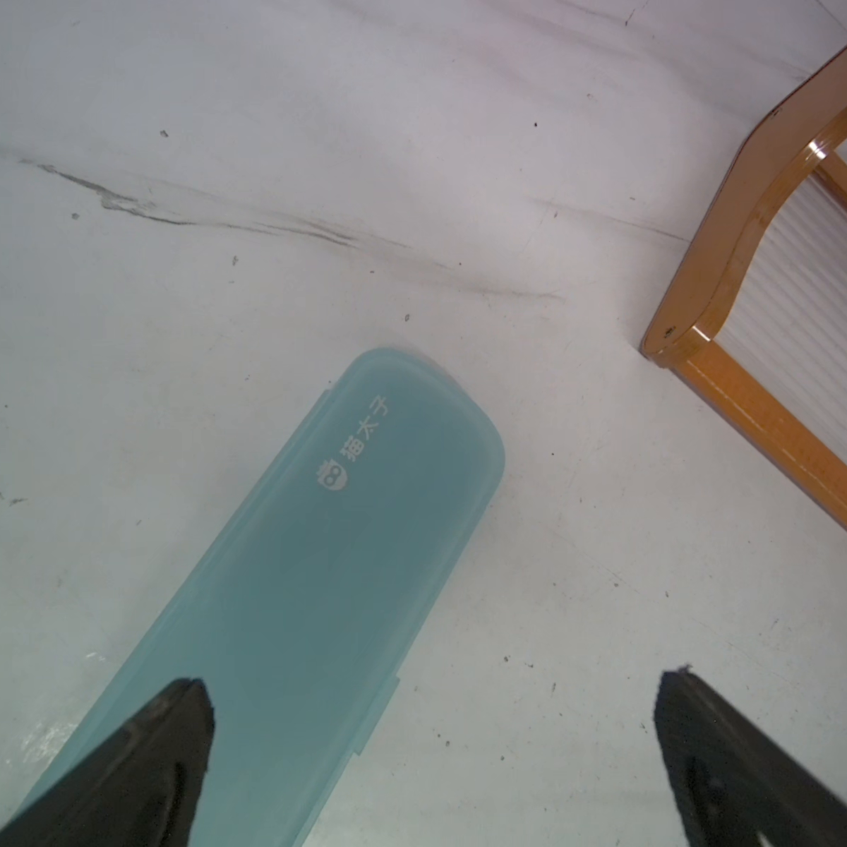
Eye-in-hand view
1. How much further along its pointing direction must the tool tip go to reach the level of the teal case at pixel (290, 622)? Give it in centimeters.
Approx. 5 cm
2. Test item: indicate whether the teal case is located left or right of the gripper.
Left
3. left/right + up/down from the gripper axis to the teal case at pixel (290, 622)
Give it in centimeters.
Left by 4 cm, then down by 3 cm
